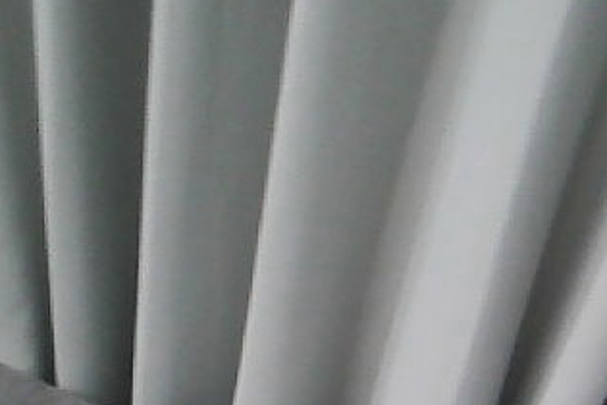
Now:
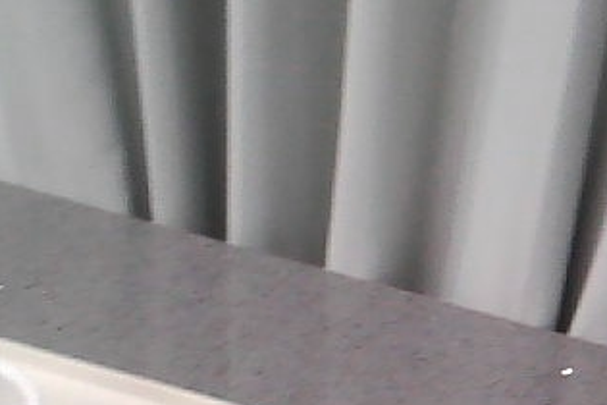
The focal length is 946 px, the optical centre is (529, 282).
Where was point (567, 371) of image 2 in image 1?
out of view
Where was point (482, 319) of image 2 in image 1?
out of view
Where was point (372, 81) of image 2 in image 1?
[273, 303]
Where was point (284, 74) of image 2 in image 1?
[189, 269]
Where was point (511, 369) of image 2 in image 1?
out of view
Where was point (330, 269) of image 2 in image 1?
out of view
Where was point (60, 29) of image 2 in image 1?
out of view
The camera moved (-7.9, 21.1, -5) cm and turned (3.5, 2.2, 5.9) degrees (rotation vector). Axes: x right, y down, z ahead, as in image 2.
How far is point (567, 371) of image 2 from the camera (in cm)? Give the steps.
In image 1: out of view, so can't triangulate
Depth by eye ~ 67.0 cm
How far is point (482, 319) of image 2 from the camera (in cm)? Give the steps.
In image 1: out of view, so can't triangulate
Depth by eye ~ 71.5 cm
